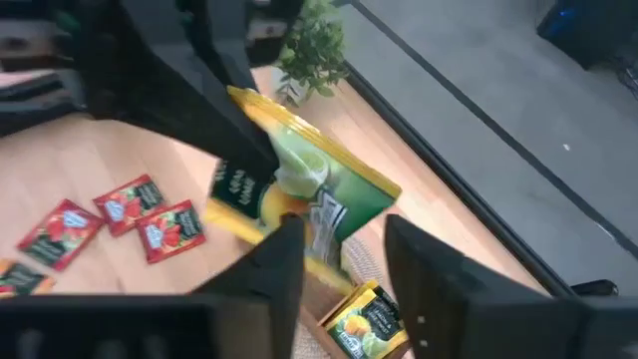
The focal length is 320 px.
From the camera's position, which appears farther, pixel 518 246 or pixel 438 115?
pixel 438 115

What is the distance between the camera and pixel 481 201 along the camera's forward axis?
0.517 m

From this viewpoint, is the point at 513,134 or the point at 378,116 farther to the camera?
the point at 513,134

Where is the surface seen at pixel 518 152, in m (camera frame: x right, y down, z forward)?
(1.083, -0.136, 1.712)

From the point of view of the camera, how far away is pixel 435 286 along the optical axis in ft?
0.230

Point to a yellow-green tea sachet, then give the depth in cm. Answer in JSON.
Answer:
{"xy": [319, 184], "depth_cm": 11.3}

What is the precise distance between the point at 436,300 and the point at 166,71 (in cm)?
11.2

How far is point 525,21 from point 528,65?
18.61 inches

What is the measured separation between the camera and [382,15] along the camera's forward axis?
210.7 cm

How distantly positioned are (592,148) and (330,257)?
2285 millimetres

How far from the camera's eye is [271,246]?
0.078 metres

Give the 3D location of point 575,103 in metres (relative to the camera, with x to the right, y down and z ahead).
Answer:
(1.585, -0.454, 1.949)

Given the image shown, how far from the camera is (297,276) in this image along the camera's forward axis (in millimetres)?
84

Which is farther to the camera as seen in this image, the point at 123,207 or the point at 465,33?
the point at 465,33

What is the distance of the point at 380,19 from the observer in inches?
81.81

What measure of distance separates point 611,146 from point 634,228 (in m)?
0.506

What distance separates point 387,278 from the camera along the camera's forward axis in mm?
450

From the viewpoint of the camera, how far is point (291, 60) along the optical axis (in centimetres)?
47.9
